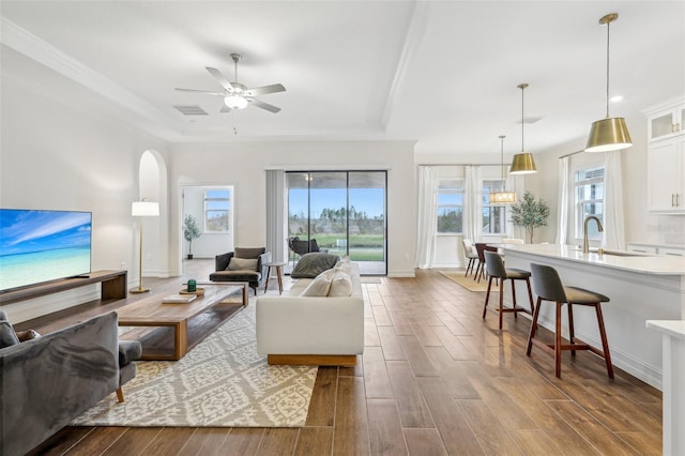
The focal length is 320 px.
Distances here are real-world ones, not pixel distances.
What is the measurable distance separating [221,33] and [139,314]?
2.90m

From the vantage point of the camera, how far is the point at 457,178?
848cm

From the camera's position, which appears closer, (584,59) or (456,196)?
(584,59)

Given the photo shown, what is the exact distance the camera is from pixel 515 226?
8430mm

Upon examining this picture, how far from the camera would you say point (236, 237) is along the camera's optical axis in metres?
7.29

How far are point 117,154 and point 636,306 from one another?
7.28m

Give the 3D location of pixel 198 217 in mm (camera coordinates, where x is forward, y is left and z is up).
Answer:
(10734, 4840, 342)

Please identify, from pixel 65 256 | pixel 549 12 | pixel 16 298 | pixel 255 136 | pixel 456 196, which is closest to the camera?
pixel 549 12

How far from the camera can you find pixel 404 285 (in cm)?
627

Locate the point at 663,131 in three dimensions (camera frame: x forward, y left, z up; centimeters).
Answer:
(477, -479, 145)

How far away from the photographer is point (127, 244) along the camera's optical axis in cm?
591

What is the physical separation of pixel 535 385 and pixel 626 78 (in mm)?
4024

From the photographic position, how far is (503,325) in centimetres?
380

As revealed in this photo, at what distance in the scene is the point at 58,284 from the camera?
13.0 ft

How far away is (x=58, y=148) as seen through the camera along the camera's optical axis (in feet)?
14.6

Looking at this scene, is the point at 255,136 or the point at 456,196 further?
the point at 456,196

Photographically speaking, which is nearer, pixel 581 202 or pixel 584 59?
pixel 584 59

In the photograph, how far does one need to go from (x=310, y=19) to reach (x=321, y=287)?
253 centimetres

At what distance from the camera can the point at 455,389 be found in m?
2.39

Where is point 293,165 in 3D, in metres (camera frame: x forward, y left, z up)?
(7.24, 1.10, 1.42)

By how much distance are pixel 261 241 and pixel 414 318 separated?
4.28 meters

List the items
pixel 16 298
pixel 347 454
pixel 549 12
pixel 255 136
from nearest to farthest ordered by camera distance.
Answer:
pixel 347 454 → pixel 549 12 → pixel 16 298 → pixel 255 136

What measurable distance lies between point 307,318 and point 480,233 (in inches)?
274
